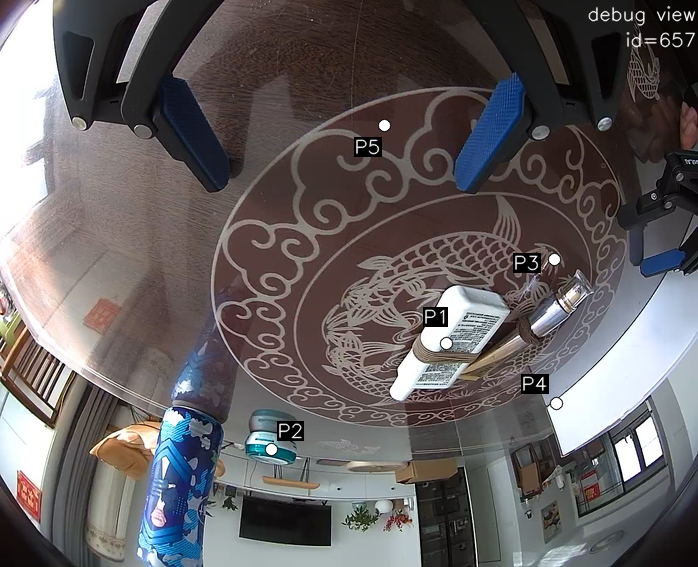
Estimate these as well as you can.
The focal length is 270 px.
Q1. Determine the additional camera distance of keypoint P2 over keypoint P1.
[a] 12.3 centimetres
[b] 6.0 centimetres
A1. [a] 12.3 centimetres

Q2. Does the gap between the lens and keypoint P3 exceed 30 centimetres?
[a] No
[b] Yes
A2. [a] No

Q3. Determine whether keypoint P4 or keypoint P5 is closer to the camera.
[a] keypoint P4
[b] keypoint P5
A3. [b] keypoint P5

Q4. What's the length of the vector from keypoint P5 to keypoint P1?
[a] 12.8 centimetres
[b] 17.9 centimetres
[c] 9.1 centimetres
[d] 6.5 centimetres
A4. [a] 12.8 centimetres

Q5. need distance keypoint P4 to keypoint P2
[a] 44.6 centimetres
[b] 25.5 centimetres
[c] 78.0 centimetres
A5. [a] 44.6 centimetres

